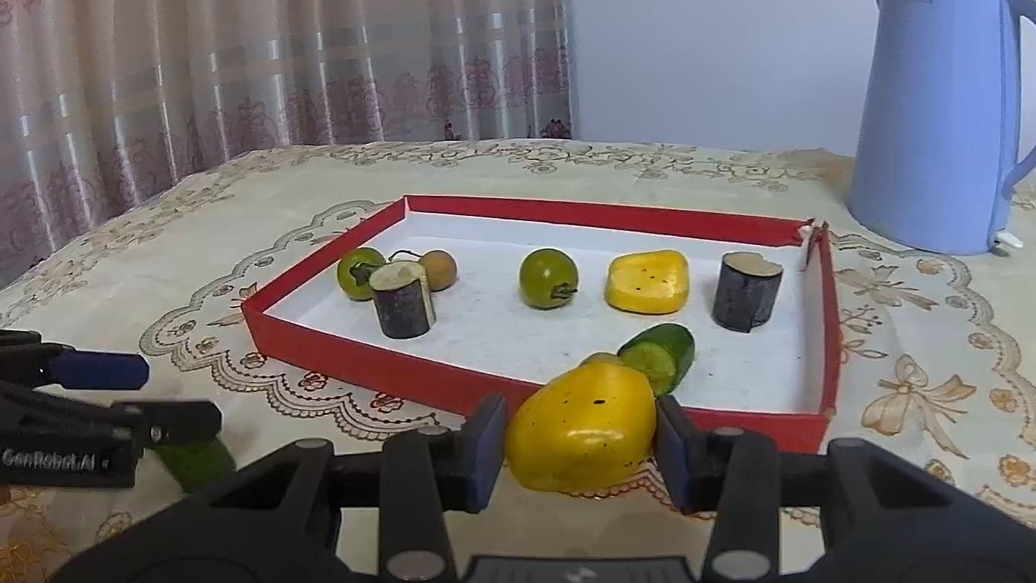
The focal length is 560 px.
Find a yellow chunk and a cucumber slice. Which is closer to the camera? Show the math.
Yellow chunk: pixel (642, 281), depth ≈ 31.5 cm
Cucumber slice: pixel (659, 351), depth ≈ 24.2 cm
Compare the depths: 24.2 < 31.5
Closer to the camera: cucumber slice
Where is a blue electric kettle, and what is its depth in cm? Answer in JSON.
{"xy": [936, 173], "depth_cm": 36.4}
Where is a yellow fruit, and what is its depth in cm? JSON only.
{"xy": [585, 432], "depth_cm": 11.9}
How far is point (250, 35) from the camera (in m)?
0.838
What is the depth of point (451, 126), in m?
1.267
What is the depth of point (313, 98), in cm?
100.6
